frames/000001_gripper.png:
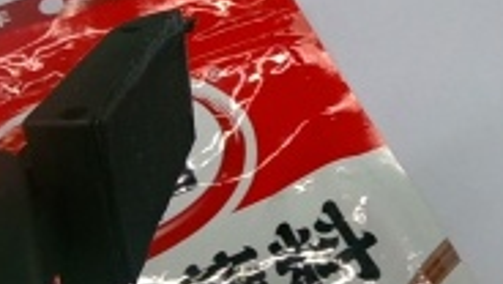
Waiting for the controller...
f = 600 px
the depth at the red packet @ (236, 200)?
Depth: 0.175 meters.

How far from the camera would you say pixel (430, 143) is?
0.188 meters from the camera.

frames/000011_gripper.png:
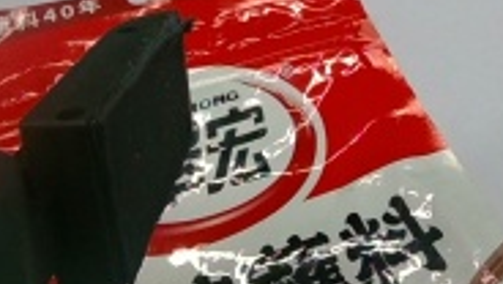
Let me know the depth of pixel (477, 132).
Roughly 0.198 meters.

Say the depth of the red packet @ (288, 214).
That's 0.177 meters.

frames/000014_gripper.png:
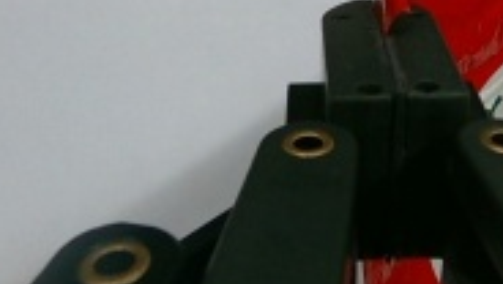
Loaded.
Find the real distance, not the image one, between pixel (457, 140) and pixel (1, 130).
0.255 meters or so.

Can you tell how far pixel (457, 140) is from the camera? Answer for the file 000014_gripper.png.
I'd say 0.076 meters.

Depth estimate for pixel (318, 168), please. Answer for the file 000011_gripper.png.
Pixel (318, 168) sits about 0.186 meters away.

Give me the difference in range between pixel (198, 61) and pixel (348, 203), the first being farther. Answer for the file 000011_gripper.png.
0.031 meters more distance.

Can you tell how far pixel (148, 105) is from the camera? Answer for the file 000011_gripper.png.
It's 0.092 meters away.

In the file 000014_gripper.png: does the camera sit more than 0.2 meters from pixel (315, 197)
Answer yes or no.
No

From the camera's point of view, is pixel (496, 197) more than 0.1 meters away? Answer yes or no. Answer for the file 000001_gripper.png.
Yes

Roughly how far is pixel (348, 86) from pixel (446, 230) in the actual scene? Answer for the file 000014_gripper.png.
I get 0.026 meters.

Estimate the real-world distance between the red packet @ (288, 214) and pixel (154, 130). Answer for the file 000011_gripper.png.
Somewhere around 0.090 meters.

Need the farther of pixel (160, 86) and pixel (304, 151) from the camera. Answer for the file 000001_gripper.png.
I think pixel (304, 151).

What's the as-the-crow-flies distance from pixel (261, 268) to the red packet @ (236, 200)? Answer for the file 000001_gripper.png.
roughly 0.023 meters

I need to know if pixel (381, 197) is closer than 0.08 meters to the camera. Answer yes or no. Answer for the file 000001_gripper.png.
No

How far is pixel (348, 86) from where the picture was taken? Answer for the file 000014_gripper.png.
The camera is 0.086 meters from pixel (348, 86).

